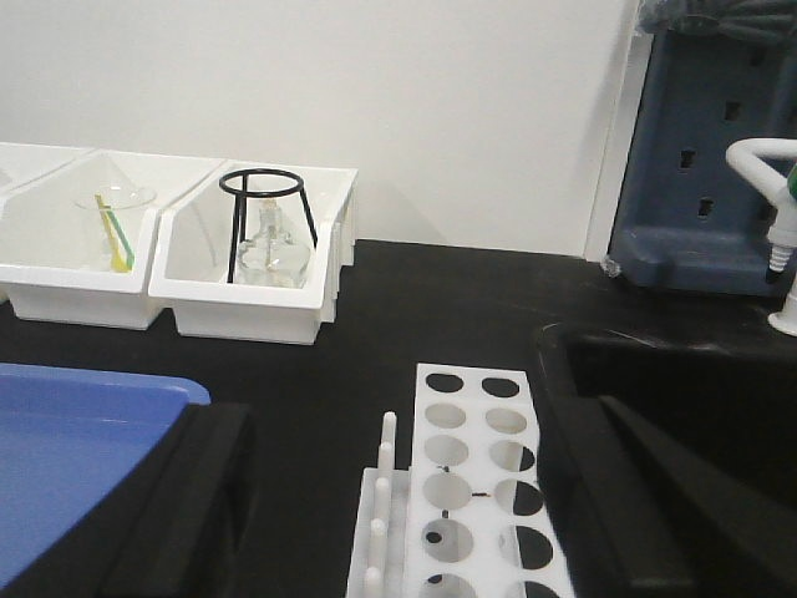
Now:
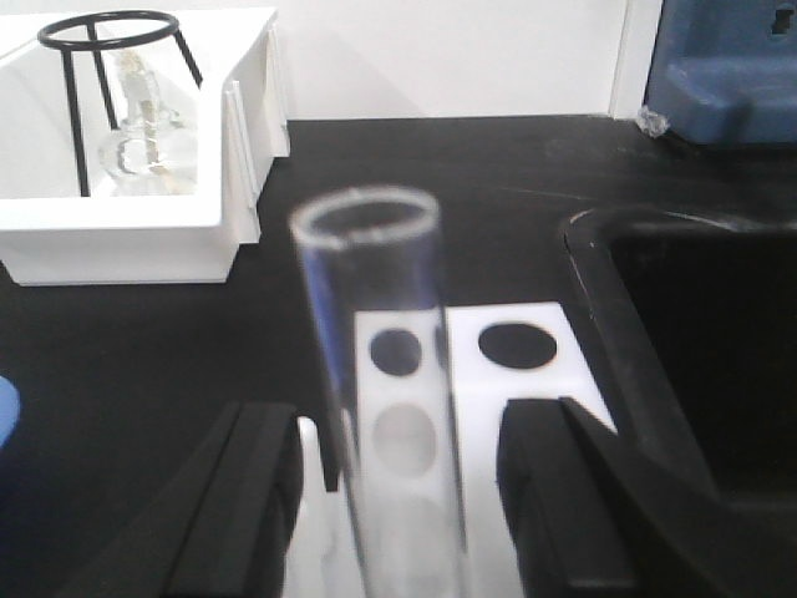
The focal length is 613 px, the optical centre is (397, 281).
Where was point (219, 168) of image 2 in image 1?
[324, 274]
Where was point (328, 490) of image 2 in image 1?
[377, 465]
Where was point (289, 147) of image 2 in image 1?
[353, 259]
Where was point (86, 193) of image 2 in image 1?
[230, 280]
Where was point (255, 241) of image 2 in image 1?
[332, 320]
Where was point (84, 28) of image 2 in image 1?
[241, 177]
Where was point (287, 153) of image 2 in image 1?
[352, 263]
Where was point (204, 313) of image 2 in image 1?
[299, 363]
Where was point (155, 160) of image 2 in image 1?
[271, 262]
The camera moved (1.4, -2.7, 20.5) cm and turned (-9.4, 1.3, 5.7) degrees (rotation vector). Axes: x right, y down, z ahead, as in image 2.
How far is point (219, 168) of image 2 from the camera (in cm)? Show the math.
Same point in image 1: (324, 274)
Lens distortion: small
With the camera's turn undone = (324, 274) rotated by (9.4, -1.3, -5.7) degrees = (303, 180)
Shift in x = 303 − 219 = 84 px
Pixels from centre = 303 − 397 = -94 px
Depth = (focal length × move right − pixels from centre × move ahead) / shift = (613 × 1.4 − (-94) × 20.5) / 84 = (858.2 − (-1927)) / 84 = 2785.2 / 84 = 33.2 cm
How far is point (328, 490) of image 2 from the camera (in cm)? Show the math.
Same point in image 1: (377, 465)
Lens distortion: small
With the camera's turn undone = (377, 465) rotated by (9.4, -1.3, -5.7) degrees = (377, 362)
Shift in y = 362 − 490 = -128 px
Pixels from centre = 362 − 281 = 81 px
Depth = (focal length × move down − pixels from centre × move ahead) / shift = (613 × (-2.7) − 81 × 20.5) / (-128) = (-1655.1 − 1660.5) / (-128) = -3315.6 / (-128) = 25.9 cm
